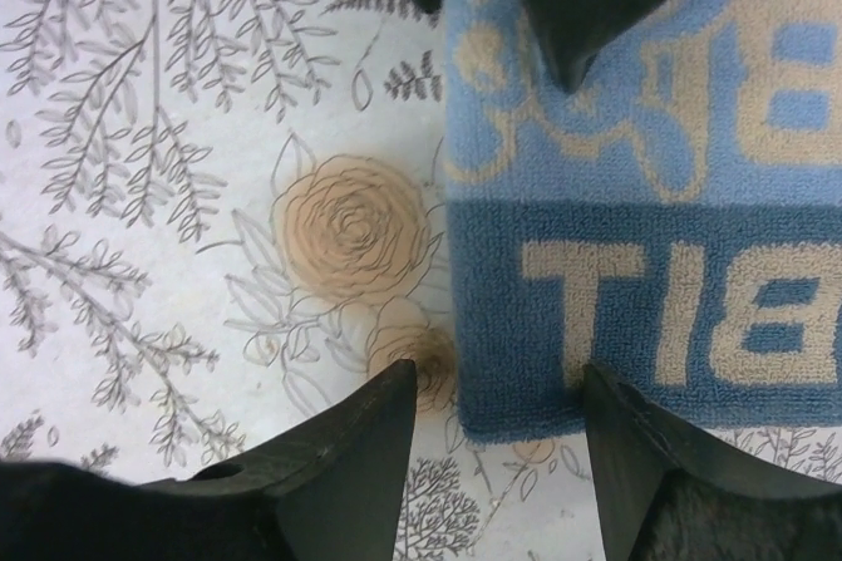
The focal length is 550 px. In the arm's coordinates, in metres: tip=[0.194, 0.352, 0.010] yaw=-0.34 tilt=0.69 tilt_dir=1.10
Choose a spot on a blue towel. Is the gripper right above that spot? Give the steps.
Blue towel: pixel (737, 222)
Where the gripper would land: (497, 371)
Error right in the picture ≈ 0.062 m
Error up in the picture ≈ 0.040 m
Picture right, in the arm's axes = (cos(yaw), sin(yaw)) = (cos(-0.34), sin(-0.34)) = (0.943, -0.333)
Picture up, in the arm's axes = (-sin(yaw), cos(yaw)) = (0.333, 0.943)
Move = error right × picture right + error up × picture up = 0.062 × (0.943, -0.333) + 0.040 × (0.333, 0.943) = (0.072, 0.017) m
Goal = tip + move = (0.194, 0.352) + (0.072, 0.017) = (0.266, 0.369) m
Length of the move = √(0.072² + 0.017²) = 0.074 m
Lined up (within 0.02 m)? 0.074 ≥ 0.02, so no
